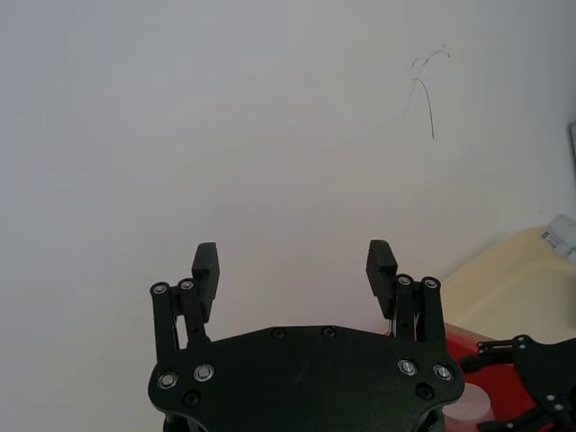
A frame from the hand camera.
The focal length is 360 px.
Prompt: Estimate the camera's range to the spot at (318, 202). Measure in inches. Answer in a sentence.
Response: The picture puts the spot at (318, 202) at a depth of 19.9 in.

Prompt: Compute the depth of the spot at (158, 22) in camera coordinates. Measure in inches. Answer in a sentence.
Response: The spot at (158, 22) sits 14.6 in from the camera.

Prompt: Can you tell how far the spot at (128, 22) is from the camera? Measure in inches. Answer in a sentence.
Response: From where the picture was taken, the spot at (128, 22) is about 14.1 in away.

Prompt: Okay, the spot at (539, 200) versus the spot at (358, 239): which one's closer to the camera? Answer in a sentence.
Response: Of the spot at (539, 200) and the spot at (358, 239), the one in front from the camera's view is the spot at (358, 239).

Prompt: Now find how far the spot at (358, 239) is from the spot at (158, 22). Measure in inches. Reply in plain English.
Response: Straight-line distance, the spot at (158, 22) to the spot at (358, 239): 15.5 in.

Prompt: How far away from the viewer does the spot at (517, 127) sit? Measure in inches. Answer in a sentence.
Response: Measured from the camera, the spot at (517, 127) is 28.6 in away.

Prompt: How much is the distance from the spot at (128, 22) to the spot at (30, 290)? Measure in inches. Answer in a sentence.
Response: The segment joining the spot at (128, 22) and the spot at (30, 290) has a length of 11.2 in.

